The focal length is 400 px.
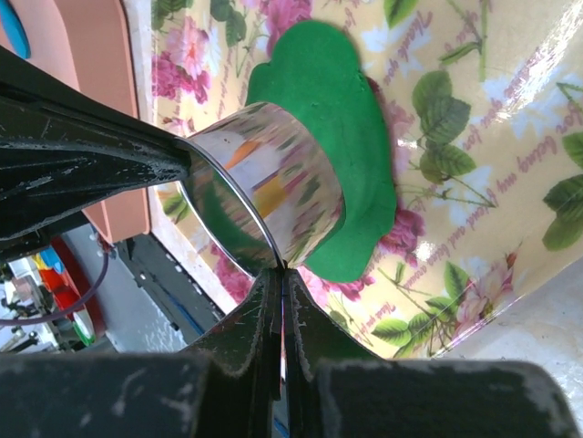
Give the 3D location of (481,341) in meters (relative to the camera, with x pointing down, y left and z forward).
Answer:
(0.049, -0.076, 0.155)

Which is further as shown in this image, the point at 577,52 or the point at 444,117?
the point at 444,117

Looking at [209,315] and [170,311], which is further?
[170,311]

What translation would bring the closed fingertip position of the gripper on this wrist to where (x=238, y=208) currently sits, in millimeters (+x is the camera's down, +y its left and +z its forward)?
(-26, 21, 33)

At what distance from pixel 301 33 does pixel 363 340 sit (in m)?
0.151

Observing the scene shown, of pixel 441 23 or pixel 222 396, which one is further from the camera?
pixel 441 23

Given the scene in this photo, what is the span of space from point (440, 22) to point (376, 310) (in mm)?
126

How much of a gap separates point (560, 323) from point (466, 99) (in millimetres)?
80

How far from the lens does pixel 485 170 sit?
124 mm

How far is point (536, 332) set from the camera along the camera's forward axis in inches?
5.37

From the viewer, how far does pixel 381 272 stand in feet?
0.578

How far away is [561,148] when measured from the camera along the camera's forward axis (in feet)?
0.350

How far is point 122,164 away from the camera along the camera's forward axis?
14.6cm

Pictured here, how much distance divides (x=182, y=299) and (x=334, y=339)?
35.1cm

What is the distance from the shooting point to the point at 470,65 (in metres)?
0.115

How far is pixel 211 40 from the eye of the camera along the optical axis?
0.200 meters

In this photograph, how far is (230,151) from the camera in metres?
0.131

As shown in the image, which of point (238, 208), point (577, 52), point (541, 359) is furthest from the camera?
point (238, 208)

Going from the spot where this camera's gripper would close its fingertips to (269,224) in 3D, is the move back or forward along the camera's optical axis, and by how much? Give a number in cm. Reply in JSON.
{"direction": "back", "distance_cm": 2.0}

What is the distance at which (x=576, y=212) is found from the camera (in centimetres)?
10.6

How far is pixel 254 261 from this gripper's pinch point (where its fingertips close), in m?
0.025

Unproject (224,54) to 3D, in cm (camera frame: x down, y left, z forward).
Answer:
(-8.2, 3.3, 19.6)

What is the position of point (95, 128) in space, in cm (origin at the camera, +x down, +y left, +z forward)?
(-3.1, 6.6, 13.2)

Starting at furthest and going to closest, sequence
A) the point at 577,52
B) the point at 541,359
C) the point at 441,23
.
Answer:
the point at 541,359 > the point at 441,23 > the point at 577,52

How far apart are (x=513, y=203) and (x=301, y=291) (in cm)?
7.2

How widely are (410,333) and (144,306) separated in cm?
43.3

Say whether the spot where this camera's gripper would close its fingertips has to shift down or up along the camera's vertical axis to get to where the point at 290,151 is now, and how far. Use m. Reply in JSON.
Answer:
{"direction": "up", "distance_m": 0.045}
